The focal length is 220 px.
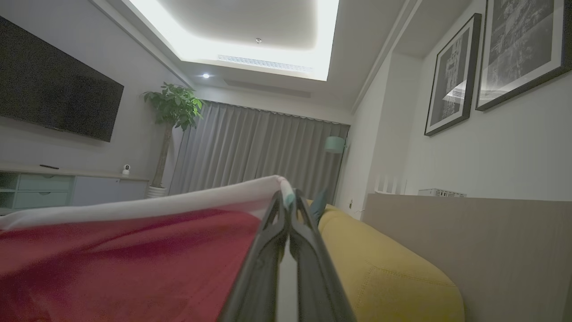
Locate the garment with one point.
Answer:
(133, 260)

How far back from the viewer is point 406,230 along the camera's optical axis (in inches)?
40.58

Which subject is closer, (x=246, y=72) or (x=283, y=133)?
(x=246, y=72)

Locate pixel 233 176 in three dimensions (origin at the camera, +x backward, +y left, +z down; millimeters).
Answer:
(-4027, 977, -39)

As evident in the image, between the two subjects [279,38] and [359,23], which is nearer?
[359,23]

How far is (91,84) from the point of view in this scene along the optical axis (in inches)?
88.98

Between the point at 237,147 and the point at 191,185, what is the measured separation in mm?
1107

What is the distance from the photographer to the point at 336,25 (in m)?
2.117

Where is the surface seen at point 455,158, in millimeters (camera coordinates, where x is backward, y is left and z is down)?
(-1204, -940, -114)

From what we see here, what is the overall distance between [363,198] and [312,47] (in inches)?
73.89

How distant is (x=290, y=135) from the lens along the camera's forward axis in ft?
13.069

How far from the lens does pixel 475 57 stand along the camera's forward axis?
1158mm

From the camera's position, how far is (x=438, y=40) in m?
1.669

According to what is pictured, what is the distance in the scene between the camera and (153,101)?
3178 millimetres

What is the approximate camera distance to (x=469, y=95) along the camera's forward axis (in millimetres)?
1152

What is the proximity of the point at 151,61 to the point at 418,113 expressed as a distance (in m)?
3.451

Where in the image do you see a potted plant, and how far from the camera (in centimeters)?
(172, 116), 335.3 centimeters

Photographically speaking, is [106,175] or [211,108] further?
[211,108]

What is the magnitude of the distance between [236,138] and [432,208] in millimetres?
3643
